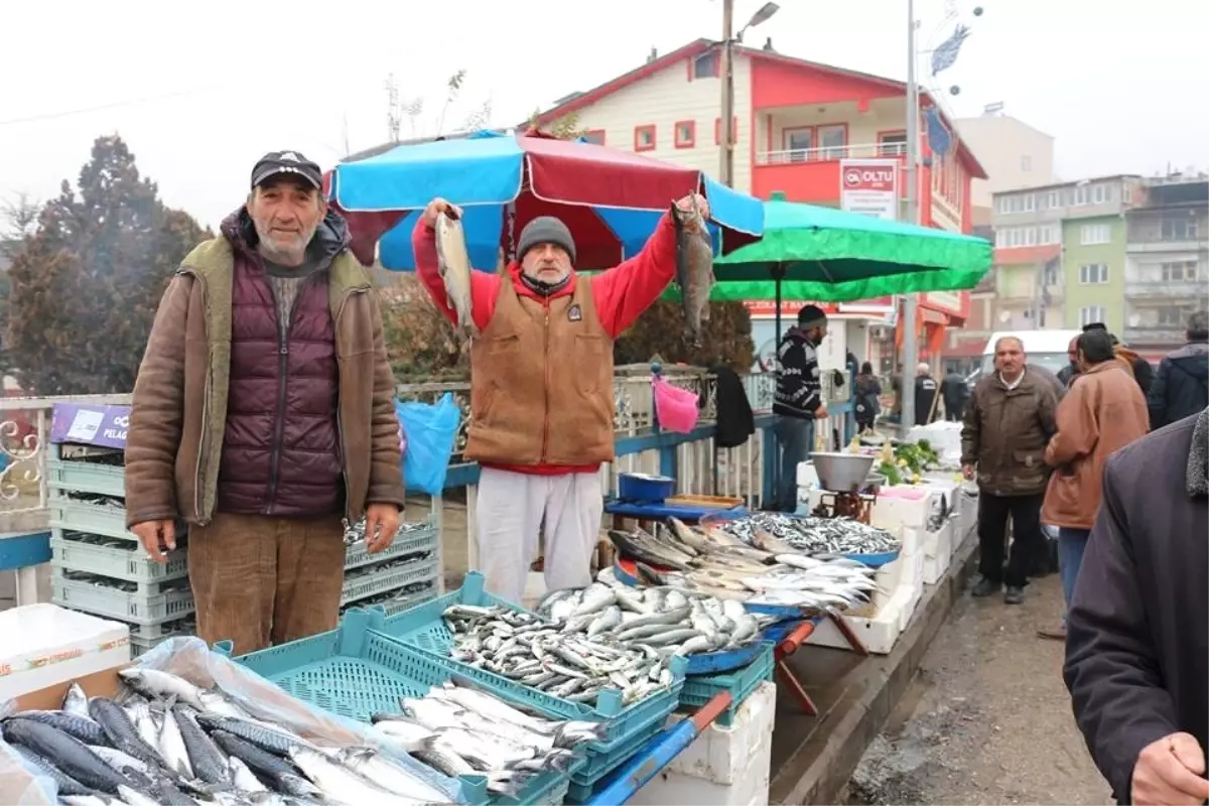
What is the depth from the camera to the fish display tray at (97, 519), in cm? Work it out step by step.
Opposite edges: (49, 524), (135, 536)
True size across the view ≈ 34.5 cm
Size in pixels = sqrt((135 - 49)^2 + (536 - 524)^2) = 87 px
Focal length ≈ 940 px
Distance from the camera = focal length * true size / size in pixels = 940 * 34.5 / 87 = 372.8 cm
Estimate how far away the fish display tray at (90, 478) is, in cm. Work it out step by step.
Opposite edges: (47, 472), (124, 481)
True size across the view ≈ 30.9 cm
Size in pixels = sqrt((124 - 47)^2 + (481 - 472)^2) = 78 px
Distance from the camera = focal length * true size / size in pixels = 940 * 30.9 / 78 = 372.4 cm
